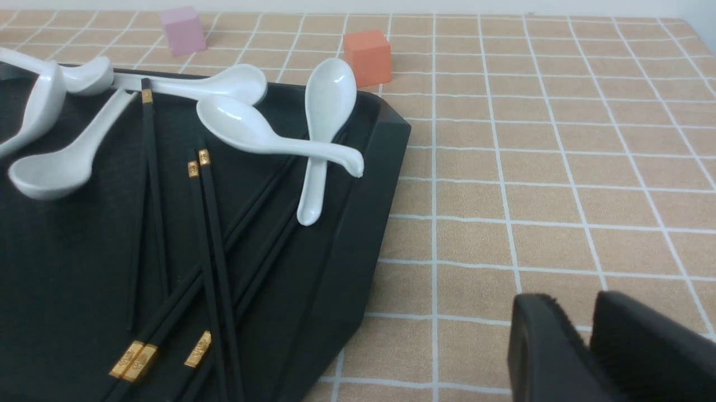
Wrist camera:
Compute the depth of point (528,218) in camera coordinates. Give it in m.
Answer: 0.339
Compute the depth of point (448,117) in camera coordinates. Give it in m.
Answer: 0.428
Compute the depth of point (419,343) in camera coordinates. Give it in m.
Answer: 0.272
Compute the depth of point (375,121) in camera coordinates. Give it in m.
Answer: 0.403
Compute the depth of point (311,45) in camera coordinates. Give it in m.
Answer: 0.533
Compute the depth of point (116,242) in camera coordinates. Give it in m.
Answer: 0.326
